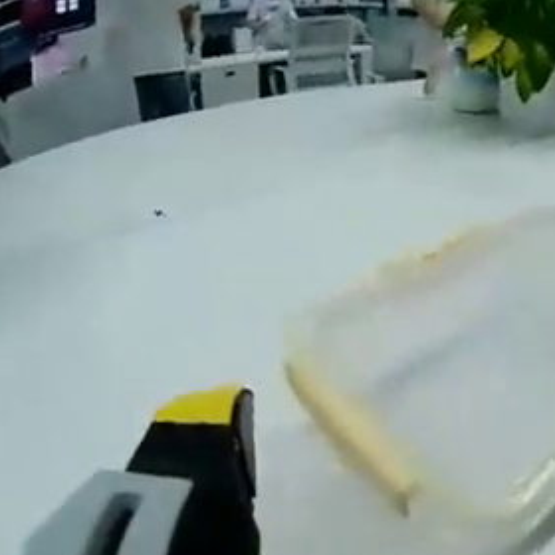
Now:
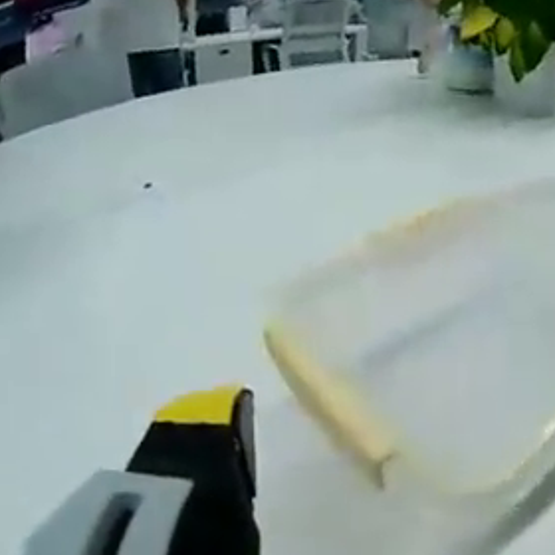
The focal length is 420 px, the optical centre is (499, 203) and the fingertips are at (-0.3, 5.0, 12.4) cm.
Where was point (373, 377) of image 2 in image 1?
[386, 401]
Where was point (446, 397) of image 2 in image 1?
[461, 422]
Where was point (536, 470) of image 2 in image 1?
[551, 496]
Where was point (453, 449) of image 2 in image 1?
[469, 473]
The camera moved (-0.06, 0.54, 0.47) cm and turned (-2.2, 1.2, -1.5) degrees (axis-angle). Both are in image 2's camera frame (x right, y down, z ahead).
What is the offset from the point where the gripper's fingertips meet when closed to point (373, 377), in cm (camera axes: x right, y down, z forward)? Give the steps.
Match in image 1: (386, 401)
Lens distortion: too large to triangulate
Depth by eye ~ 18.4 cm
Right of the camera ~ -6.1 cm
Down from the camera ~ 8.4 cm
From the fingertips = (right, down, depth) - fingertips = (-6.1, 8.4, 18.4) - (-0.3, 5.0, 12.4) = (-5.8, 3.4, 6.0) cm
Between the fingers? no
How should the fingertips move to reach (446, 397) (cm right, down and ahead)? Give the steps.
Match in image 1: (461, 422)
Lens distortion: too large to triangulate
Depth by eye ~ 18.1 cm
Right of the camera ~ -2.5 cm
Down from the camera ~ 9.1 cm
From the fingertips = (right, down, depth) - fingertips = (-2.5, 9.1, 18.1) - (-0.3, 5.0, 12.4) = (-2.2, 4.1, 5.7) cm
Between the fingers? no
